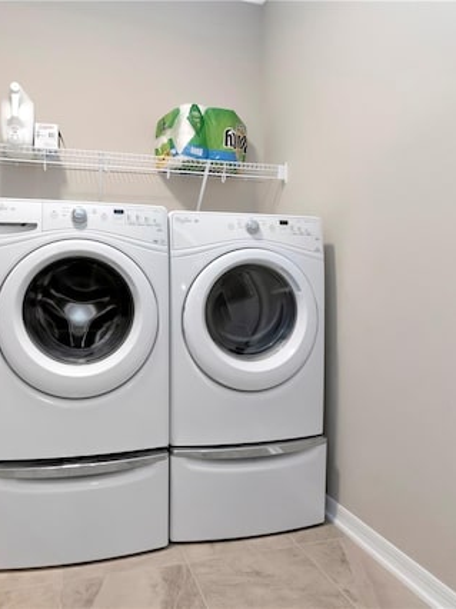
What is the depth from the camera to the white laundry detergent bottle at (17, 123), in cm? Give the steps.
Opposite edges: (17, 81), (17, 155)
Physical span across the line of sight ≈ 28.9 cm
Apparent span = 155 - 81 = 74 px
Focal length ≈ 430 px
Distance = focal length * physical span / apparent span = 430 * 28.9 / 74 = 167.9 cm
